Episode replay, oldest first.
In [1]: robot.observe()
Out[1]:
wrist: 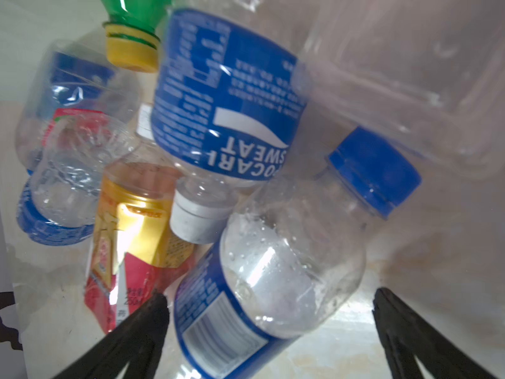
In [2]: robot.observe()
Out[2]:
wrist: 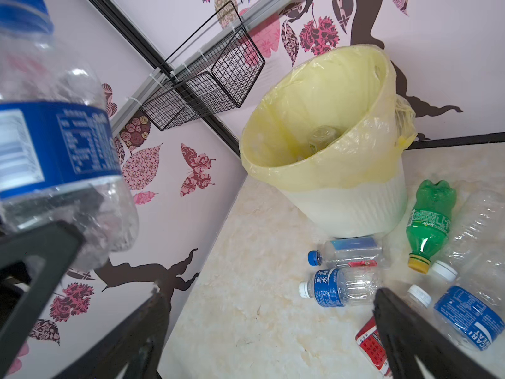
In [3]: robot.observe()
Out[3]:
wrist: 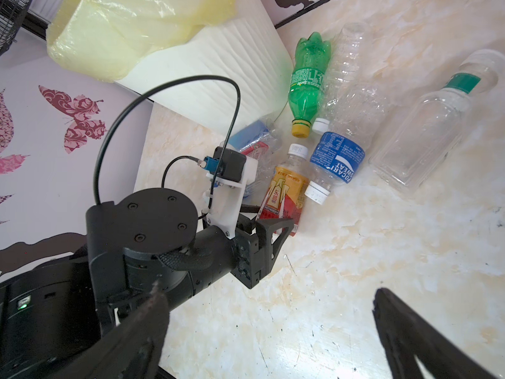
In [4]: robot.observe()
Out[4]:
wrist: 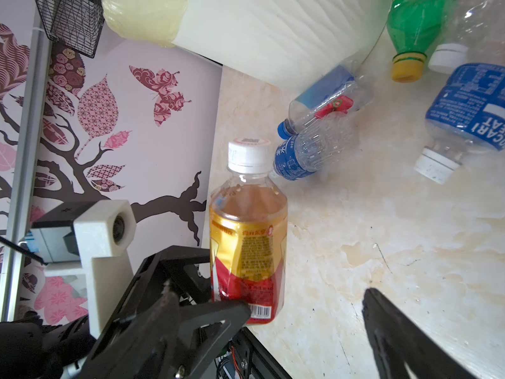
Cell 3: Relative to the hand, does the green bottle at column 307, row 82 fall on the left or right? Confirmed: right.
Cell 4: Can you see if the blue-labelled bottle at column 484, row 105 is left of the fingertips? no
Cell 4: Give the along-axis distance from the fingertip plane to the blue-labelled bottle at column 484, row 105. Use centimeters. 10.2 cm ahead.
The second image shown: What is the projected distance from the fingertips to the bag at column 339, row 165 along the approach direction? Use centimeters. Something like 18.2 cm.
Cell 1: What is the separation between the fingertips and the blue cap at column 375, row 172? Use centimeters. About 6.8 cm from the blue cap at column 375, row 172.
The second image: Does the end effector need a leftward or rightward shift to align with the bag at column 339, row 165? For the bag at column 339, row 165, it's right.
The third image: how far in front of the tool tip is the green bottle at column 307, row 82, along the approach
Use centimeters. Around 30.4 cm forward.
